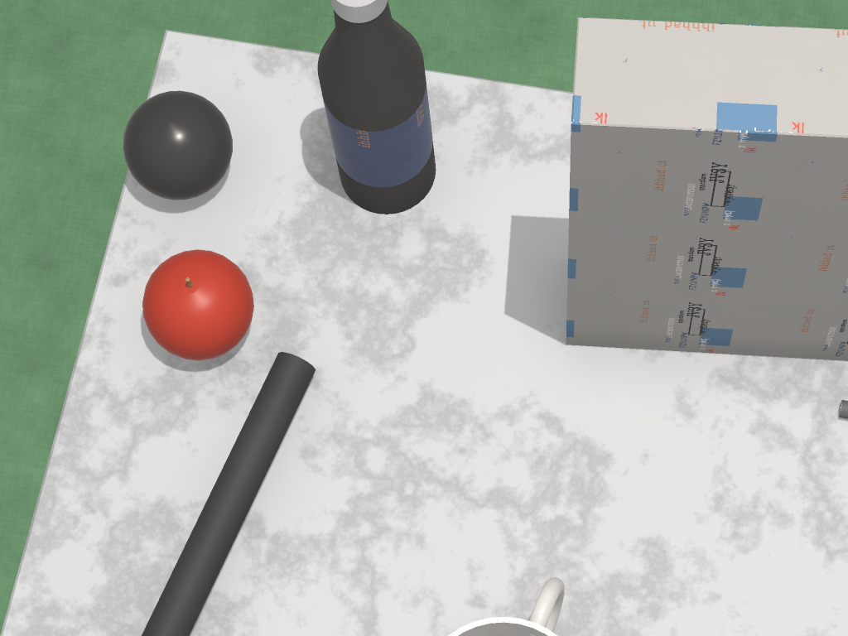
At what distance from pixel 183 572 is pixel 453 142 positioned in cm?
32.0

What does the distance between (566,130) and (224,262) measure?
234 mm

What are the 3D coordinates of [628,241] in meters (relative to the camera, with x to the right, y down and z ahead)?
(0.108, -0.040, 1.128)

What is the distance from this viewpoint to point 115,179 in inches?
88.64

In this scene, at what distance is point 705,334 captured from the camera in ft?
4.087

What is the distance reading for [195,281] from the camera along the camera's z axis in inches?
48.97

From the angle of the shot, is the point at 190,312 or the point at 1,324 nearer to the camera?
the point at 190,312

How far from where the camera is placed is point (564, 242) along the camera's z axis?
1306 millimetres

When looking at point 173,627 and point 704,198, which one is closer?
point 704,198

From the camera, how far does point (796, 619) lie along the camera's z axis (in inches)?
47.81

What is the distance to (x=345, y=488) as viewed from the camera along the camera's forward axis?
125.7 cm

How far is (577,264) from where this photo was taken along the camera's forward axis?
116.4 cm

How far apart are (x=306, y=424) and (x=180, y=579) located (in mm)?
123

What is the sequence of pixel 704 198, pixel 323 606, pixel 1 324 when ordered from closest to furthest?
pixel 704 198 < pixel 323 606 < pixel 1 324

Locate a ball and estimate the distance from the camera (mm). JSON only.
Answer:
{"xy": [177, 145], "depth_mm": 1274}

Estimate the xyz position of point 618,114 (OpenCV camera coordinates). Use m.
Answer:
(0.091, -0.095, 1.005)

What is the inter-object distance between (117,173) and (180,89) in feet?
2.990

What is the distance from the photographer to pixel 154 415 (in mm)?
1280
